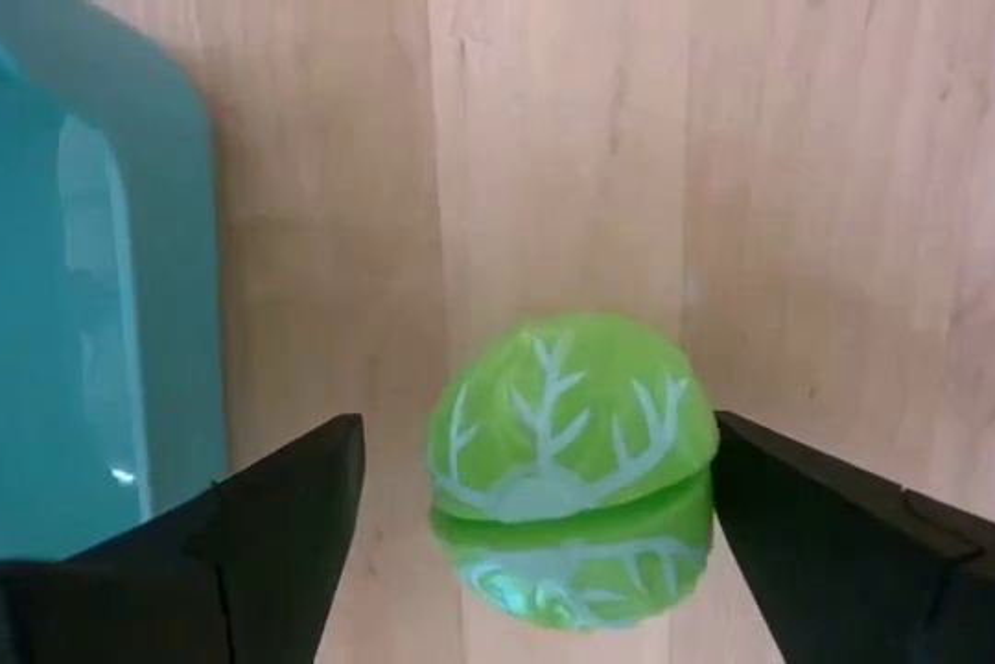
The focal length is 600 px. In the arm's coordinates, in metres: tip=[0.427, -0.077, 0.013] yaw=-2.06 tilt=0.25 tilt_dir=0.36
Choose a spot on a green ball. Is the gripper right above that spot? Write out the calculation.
Green ball: at (572, 449)
Spot straight below the gripper: (532, 436)
Offset right in the image ~ 0.009 m
Offset up in the image ~ 0.007 m (measured parallel to the ground, though from here the point appears below the landing spot)
Image right, in the arm's axes = (cos(yaw), sin(yaw)) = (cos(-2.06), sin(-2.06)) = (-0.470, -0.883)
Image up, in the arm's axes = (-sin(yaw), cos(yaw)) = (0.883, -0.470)
Move = offset right * image right + offset up * image up = 0.009 * (-0.470, -0.883) + 0.007 * (0.883, -0.470) = (0.002, -0.011) m
Goal = tip + move = (0.427, -0.077) + (0.002, -0.011) = (0.429, -0.088) m
Length of the move = sqrt(0.002**2 + (-0.011)**2) = 0.011 m
Lined up (within 0.02 m)? 0.011 < 0.02, so yes
